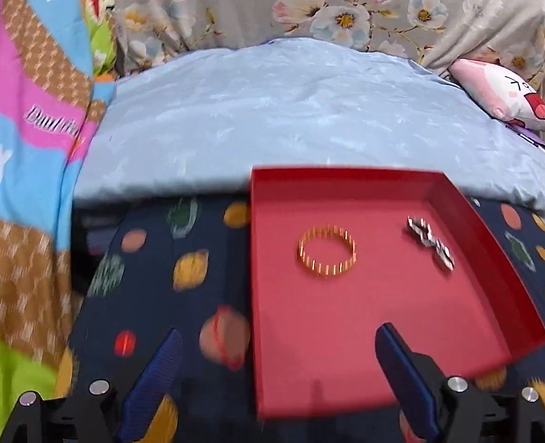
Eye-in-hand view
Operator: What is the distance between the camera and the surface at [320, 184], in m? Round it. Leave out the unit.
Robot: 0.32
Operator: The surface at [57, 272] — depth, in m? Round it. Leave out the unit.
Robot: 0.25
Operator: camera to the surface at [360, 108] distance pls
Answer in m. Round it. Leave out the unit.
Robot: 0.51
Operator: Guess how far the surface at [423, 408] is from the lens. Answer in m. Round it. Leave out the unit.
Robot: 0.06
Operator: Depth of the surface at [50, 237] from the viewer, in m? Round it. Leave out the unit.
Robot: 0.25
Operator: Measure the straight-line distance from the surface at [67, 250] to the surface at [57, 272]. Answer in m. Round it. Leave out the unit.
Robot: 0.03
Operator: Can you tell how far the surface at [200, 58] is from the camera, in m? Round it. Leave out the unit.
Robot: 0.81
